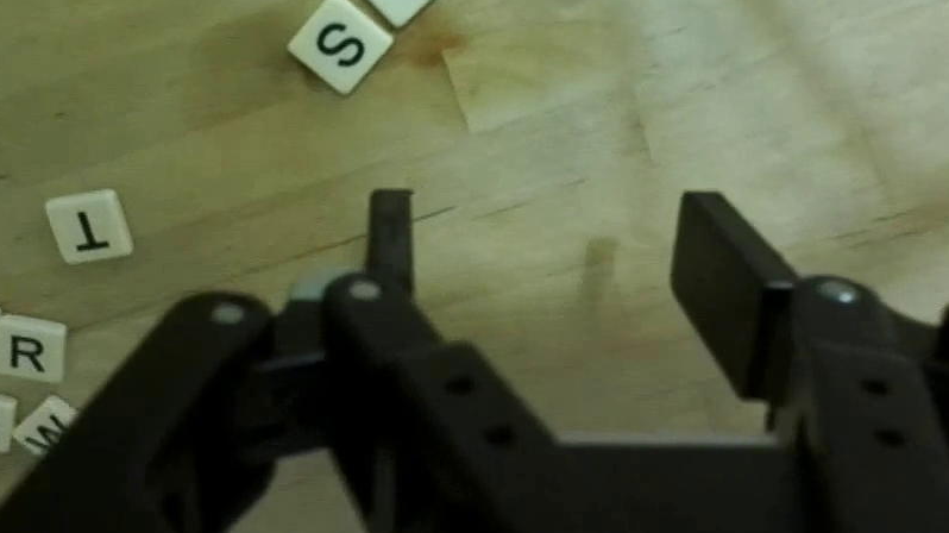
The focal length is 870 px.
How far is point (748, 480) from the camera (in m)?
0.091
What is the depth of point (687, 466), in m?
0.093
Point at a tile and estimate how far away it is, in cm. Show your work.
Position in the image: (339, 44)
Opposite edges: (310, 19), (371, 68)
Size in the image = √((371 − 310)² + (68 − 19)²) = 78 px
True size ≈ 1.9 cm
Distance from the camera = focal length × true size / size in the image = 870 × 1.9 / 78 = 21.2 cm
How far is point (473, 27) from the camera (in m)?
0.211
